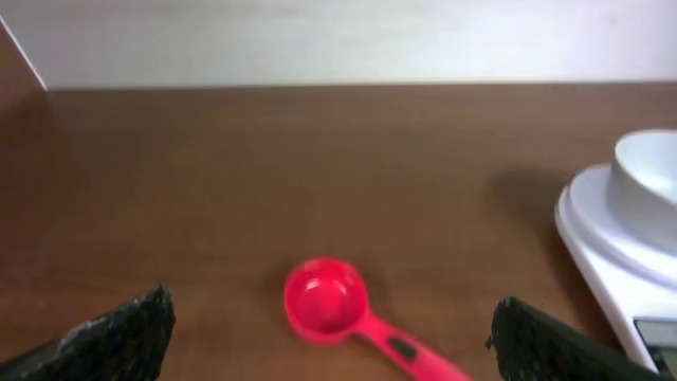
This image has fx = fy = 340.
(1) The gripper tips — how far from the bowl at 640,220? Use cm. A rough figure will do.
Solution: 27 cm.
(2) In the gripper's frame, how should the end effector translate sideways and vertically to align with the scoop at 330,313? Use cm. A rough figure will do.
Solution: Left by 1 cm and down by 12 cm.
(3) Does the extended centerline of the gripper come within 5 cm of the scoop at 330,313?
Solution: Nope.
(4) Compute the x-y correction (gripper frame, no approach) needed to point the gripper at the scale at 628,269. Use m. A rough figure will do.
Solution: Right by 0.22 m and down by 0.09 m.
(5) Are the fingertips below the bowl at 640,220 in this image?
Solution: Yep.
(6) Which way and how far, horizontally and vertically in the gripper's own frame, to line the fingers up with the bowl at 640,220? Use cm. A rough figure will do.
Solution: Right by 22 cm and down by 6 cm.
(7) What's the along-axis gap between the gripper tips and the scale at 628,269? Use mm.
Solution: 133 mm.
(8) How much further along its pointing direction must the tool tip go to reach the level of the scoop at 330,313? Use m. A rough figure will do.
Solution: 0.12 m.
